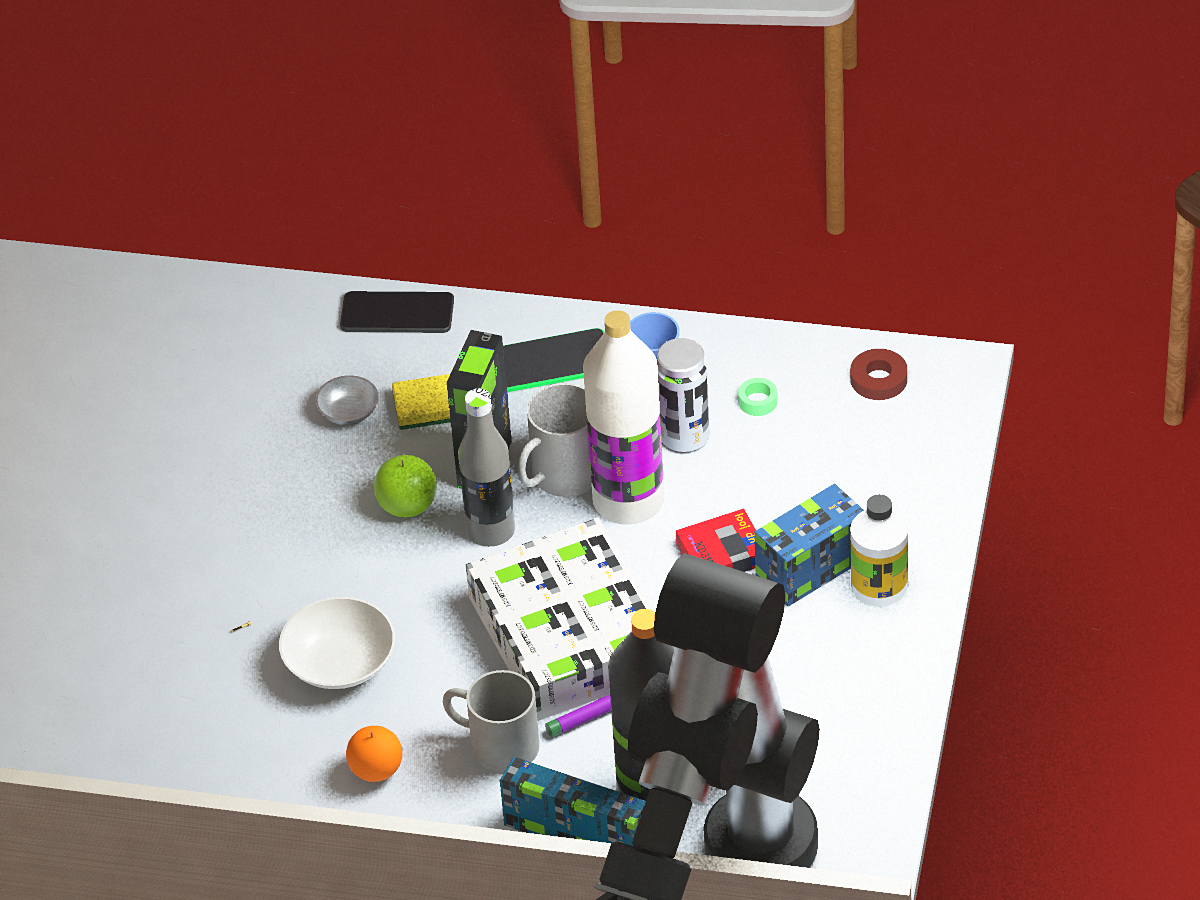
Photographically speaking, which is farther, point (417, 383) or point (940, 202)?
point (940, 202)

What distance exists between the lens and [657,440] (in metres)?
5.303

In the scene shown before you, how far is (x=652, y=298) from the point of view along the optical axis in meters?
6.786

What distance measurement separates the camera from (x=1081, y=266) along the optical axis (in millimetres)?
6789

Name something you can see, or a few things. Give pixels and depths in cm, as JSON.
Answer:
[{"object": "marker", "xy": [578, 716], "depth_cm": 515.2}, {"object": "box", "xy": [807, 543], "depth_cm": 523.1}]

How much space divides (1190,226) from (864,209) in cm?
77.2

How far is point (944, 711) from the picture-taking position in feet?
16.905

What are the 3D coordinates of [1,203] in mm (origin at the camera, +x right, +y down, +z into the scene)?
(-948, -390, 7000)

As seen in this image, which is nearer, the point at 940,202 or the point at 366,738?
the point at 366,738

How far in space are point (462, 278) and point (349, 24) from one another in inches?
24.86

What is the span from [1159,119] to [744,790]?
2.399 meters

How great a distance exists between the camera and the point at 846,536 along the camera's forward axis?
17.262 ft

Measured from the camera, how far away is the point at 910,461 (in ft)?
17.796

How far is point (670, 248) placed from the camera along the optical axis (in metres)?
6.859

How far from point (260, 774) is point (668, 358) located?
0.718 metres

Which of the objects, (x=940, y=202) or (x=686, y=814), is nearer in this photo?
(x=686, y=814)

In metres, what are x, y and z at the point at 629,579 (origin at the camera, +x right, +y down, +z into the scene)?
(0.035, 0.153, 5.233)

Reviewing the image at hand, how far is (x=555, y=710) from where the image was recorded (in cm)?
517.2
